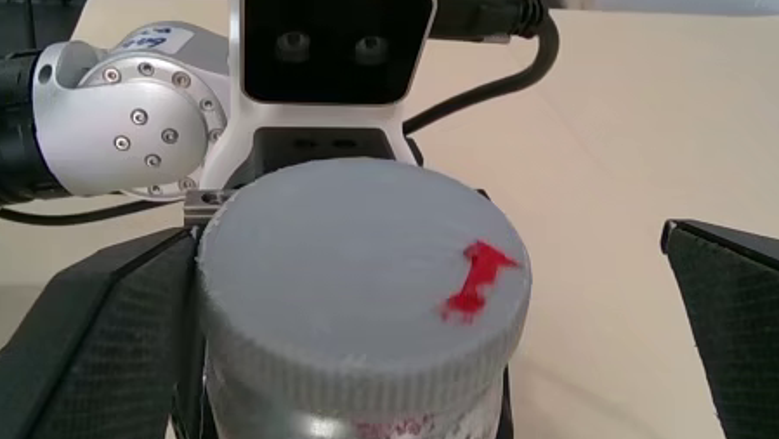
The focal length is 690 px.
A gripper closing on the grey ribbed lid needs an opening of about 0.04 metres.
